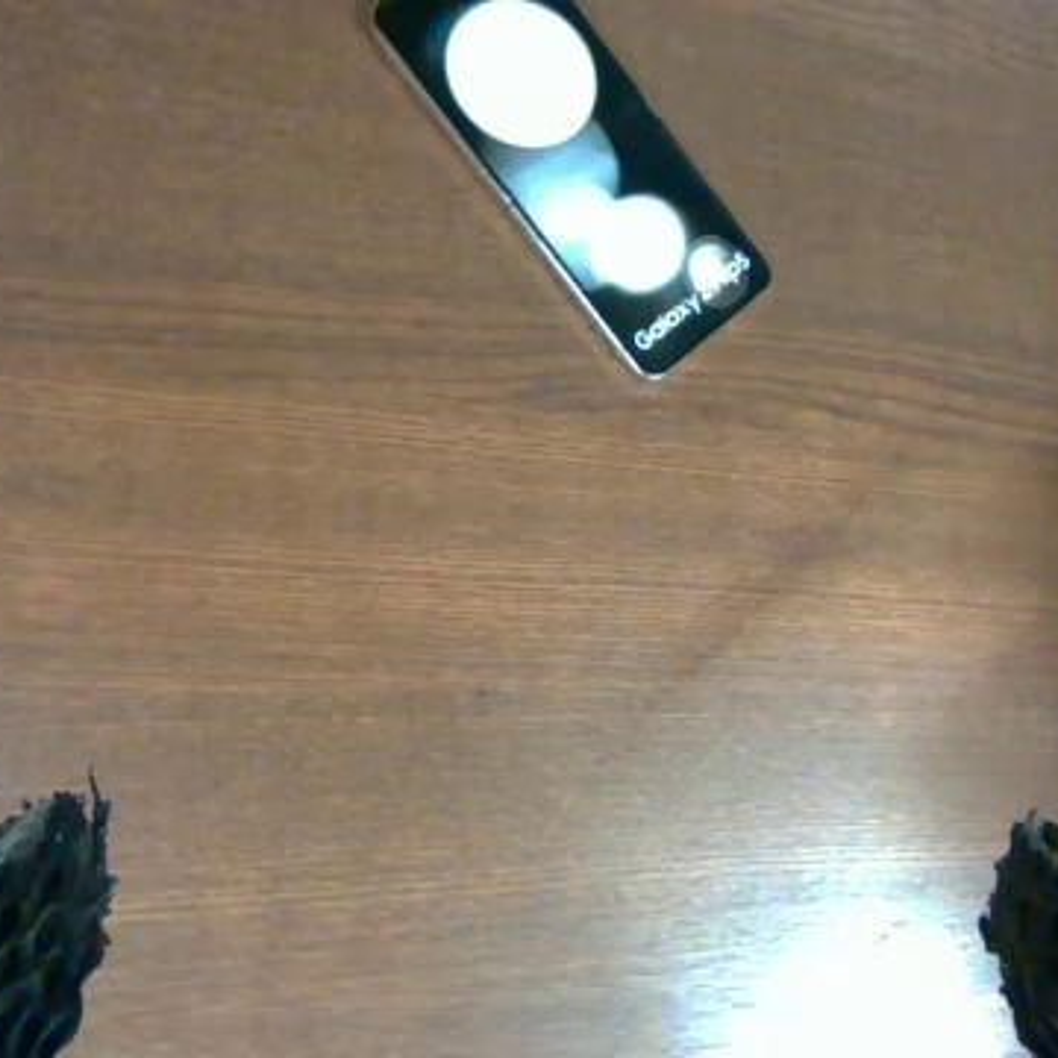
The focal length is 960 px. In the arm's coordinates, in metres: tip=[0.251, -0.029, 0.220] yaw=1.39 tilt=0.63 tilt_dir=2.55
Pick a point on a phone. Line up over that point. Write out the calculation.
Phone: pixel (512, 69)
Spot straight below the gripper: (367, 708)
Offset right in the picture ≈ 0.044 m
Offset up in the picture ≈ 0.231 m
Picture right, in the arm's axes = (cos(yaw), sin(yaw)) = (cos(1.39), sin(1.39)) = (0.180, 0.984)
Picture up, in the arm's axes = (-sin(yaw), cos(yaw)) = (-0.984, 0.180)
Move = offset right × picture right + offset up × picture up = 0.044 × (0.180, 0.984) + 0.231 × (-0.984, 0.180) = (-0.219, 0.085) m
Goal = tip + move = (0.251, -0.029) + (-0.219, 0.085) = (0.032, 0.056) m
Distance to move = √((-0.219)² + 0.085²) = 0.235 m
Lined up already (within 0.02 m)? 0.235 ≥ 0.02, so no
